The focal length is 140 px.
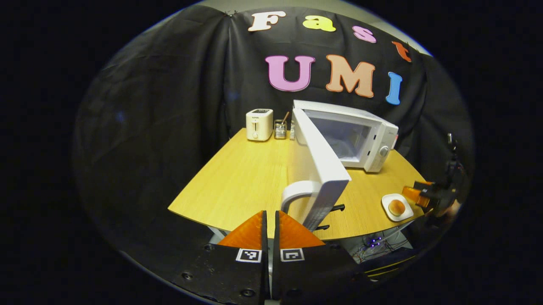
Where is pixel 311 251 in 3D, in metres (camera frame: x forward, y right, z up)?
(0.063, 0.026, -0.069)

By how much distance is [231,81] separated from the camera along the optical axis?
75.8 centimetres

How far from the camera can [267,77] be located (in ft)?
2.45

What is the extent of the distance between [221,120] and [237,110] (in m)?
0.13

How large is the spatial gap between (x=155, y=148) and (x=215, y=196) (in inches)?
13.78

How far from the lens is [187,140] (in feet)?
1.89

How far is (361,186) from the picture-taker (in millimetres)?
406

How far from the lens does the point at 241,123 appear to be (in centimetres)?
93.2

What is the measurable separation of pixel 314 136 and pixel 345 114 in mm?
306

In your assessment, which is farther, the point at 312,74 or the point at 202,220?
the point at 312,74

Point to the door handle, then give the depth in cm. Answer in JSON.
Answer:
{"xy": [297, 192], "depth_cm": 13.3}

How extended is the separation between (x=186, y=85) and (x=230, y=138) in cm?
56.7

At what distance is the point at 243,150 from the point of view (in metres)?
0.62

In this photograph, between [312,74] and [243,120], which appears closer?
[312,74]

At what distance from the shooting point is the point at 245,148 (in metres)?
0.64

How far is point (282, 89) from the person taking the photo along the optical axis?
0.78 m

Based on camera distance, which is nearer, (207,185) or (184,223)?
(207,185)

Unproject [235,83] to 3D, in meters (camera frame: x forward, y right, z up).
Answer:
(0.774, -0.237, 0.550)
